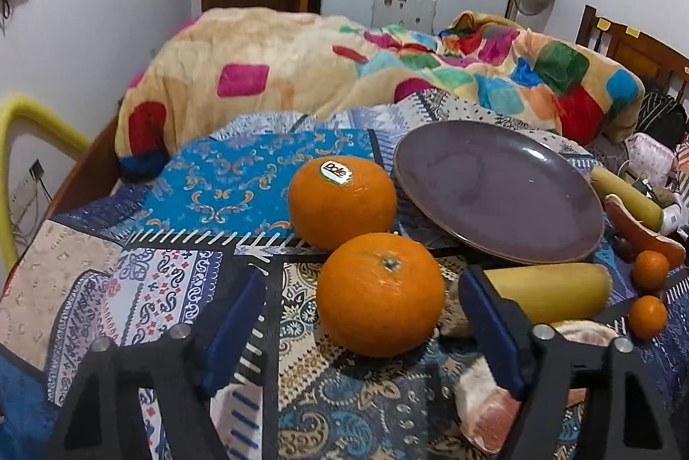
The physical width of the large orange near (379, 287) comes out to 5.7 cm.
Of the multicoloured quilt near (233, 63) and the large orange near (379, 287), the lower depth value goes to the large orange.
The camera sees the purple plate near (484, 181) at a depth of 25.4 cm.
